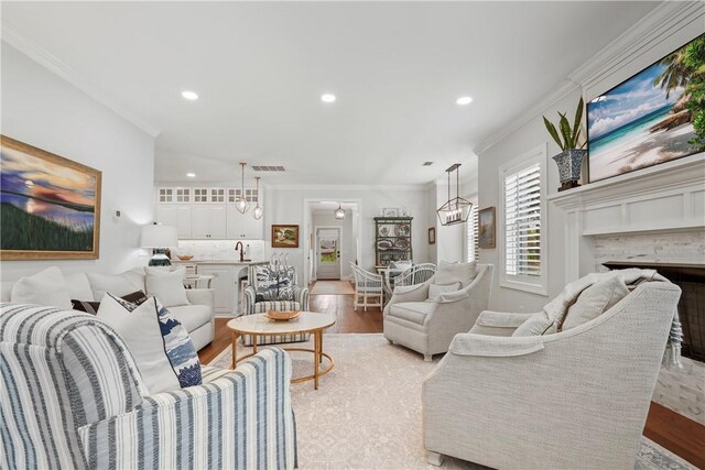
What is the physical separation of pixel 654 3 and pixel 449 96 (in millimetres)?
1494

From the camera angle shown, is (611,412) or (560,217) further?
(560,217)

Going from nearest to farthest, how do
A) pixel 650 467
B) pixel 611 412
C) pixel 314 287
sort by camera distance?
pixel 611 412
pixel 650 467
pixel 314 287

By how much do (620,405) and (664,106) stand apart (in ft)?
6.08

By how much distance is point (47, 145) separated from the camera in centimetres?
264

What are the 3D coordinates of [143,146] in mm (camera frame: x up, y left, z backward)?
(1080, 2557, -3965)

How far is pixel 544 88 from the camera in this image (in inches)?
120

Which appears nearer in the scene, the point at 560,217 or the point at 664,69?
the point at 664,69

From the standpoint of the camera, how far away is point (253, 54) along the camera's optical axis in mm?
2500

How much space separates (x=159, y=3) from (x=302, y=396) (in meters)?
2.76

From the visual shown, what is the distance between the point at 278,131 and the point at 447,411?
11.9 feet

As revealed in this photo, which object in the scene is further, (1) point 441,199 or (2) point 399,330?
(1) point 441,199

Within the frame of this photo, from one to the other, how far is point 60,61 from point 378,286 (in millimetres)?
4992

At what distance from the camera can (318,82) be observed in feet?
9.52

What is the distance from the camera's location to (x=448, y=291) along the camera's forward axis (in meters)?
3.48

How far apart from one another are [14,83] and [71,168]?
0.71m

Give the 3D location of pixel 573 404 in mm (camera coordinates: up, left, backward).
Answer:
(-714, -929, -1361)

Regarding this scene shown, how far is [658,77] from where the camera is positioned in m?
2.06

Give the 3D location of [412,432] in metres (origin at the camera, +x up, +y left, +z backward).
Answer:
(-1.16, -0.35, -1.91)

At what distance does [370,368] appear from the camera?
2.92 m

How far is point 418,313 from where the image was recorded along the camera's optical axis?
3215 mm

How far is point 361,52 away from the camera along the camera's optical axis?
2.46 metres

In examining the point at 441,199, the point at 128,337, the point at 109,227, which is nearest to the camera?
the point at 128,337
